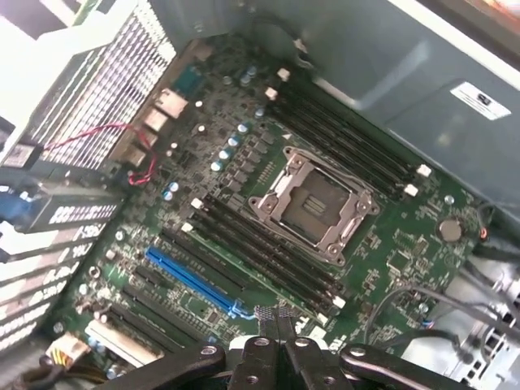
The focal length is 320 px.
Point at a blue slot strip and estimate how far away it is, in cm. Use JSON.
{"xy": [193, 283], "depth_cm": 28.2}
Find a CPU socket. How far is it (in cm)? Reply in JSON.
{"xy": [314, 204], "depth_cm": 29.1}
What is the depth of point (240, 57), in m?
0.29
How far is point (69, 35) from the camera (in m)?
0.14
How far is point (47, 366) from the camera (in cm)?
25.8
